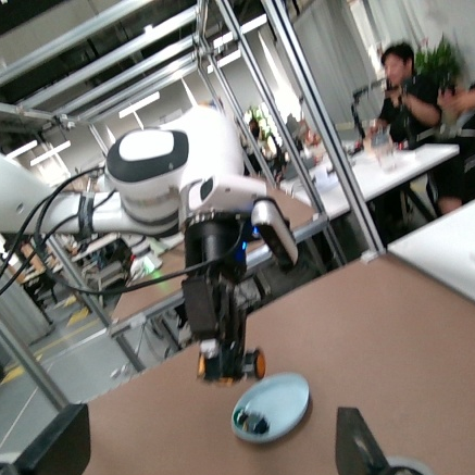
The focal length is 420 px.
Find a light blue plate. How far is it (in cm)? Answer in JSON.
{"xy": [279, 397], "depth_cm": 93.1}
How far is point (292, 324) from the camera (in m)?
1.224
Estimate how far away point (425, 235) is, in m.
1.328
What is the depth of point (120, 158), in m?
0.529
